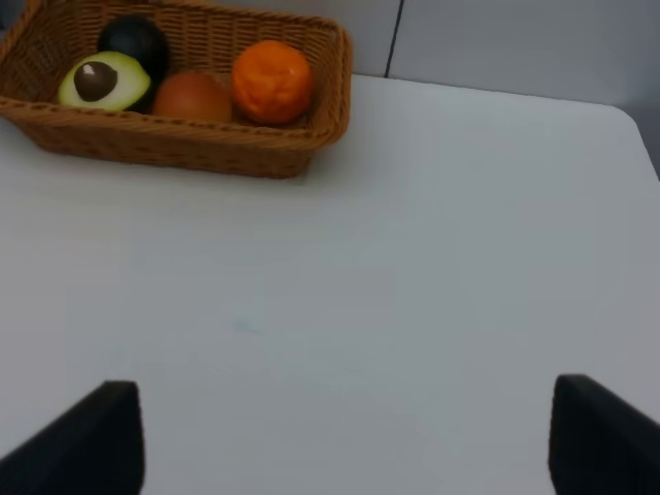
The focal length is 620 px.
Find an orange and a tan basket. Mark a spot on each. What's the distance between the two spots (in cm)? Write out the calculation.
Orange: pixel (271, 76), depth ≈ 53.7 cm
Tan basket: pixel (56, 31), depth ≈ 58.1 cm
Offset across the image ≈ 21.0 cm
Depth offset = 58.1 - 53.7 = 4.4 cm
Straight-line distance = sqrt(offset across the image^2 + depth offset^2) = sqrt(21.0^2 + 4.4^2) = 21.5 cm
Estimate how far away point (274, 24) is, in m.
0.604
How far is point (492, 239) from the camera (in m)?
0.528
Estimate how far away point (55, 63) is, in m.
0.578
